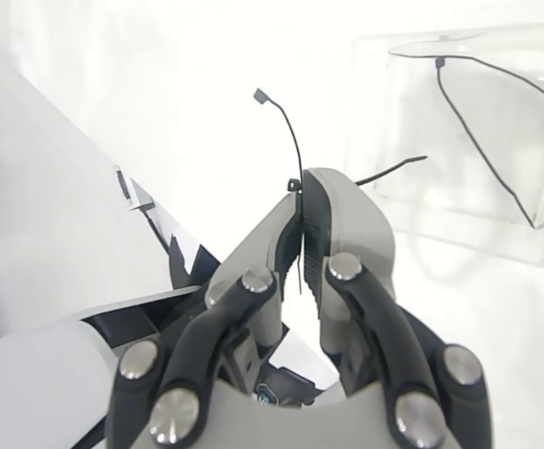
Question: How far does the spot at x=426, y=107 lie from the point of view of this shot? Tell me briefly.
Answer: Approximately 0.163 meters.

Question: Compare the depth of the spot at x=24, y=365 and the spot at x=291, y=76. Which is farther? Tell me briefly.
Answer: Farther: the spot at x=24, y=365

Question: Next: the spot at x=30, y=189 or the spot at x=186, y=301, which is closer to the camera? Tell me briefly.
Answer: Looks like the spot at x=186, y=301.

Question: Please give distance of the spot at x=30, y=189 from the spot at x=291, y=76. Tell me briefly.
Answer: ~2.954 meters

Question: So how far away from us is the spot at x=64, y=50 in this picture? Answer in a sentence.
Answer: The camera is 0.374 meters from the spot at x=64, y=50.

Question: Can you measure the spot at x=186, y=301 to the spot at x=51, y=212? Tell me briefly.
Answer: Estimated: 2.148 meters.

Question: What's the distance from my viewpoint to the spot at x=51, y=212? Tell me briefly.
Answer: Roughly 2.434 meters.

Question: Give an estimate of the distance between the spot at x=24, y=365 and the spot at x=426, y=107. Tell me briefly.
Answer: Looks like 0.555 meters.

